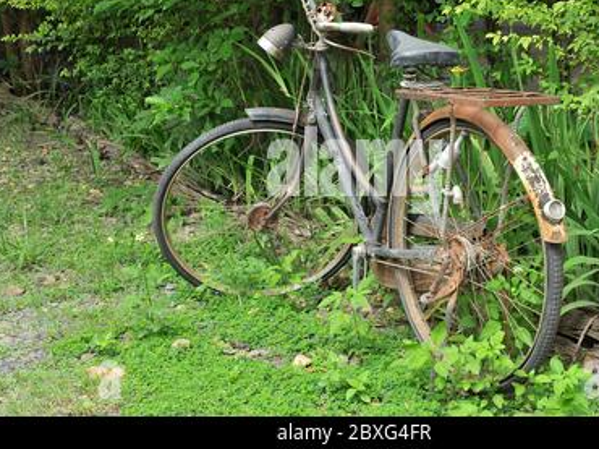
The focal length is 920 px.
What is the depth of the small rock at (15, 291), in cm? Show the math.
Edge pixels: (6, 289), (24, 293)
Real span ≈ 7.6 cm
Span in the image = √((24 - 6)² + (293 - 289)²) = 18 px
Depth = focal length × real span / span in the image = 920 × 7.6 / 18 = 388.4 cm
